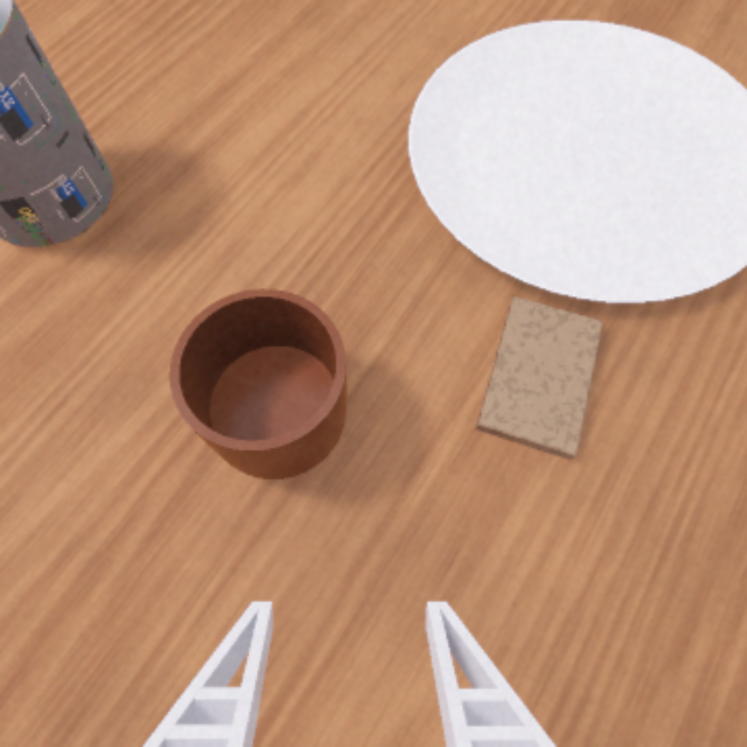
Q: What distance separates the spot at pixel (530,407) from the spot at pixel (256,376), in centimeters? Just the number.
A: 12.9
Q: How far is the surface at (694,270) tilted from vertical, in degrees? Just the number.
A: 68
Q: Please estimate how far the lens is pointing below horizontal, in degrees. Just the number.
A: 67
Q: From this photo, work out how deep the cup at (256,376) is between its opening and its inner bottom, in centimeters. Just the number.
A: 4.5
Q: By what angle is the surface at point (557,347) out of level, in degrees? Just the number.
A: 0
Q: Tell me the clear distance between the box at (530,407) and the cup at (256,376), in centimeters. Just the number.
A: 6.1
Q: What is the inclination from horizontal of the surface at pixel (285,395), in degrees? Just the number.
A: 0
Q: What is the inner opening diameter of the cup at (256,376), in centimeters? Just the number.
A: 6.2
